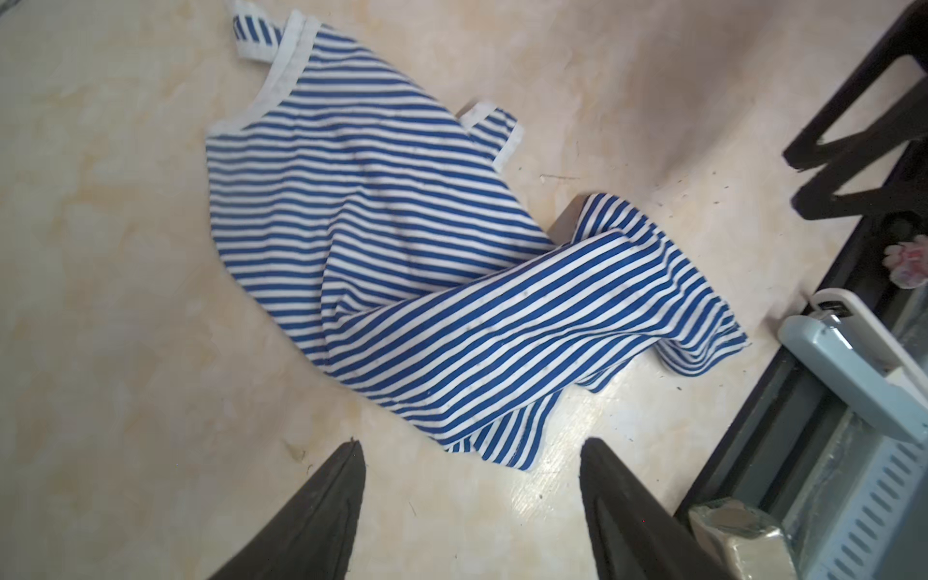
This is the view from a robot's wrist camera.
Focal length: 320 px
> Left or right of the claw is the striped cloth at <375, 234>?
left
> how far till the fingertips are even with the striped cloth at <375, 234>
7.8 in
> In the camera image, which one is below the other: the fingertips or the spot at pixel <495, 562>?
the spot at pixel <495, 562>
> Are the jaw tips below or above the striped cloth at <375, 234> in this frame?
below
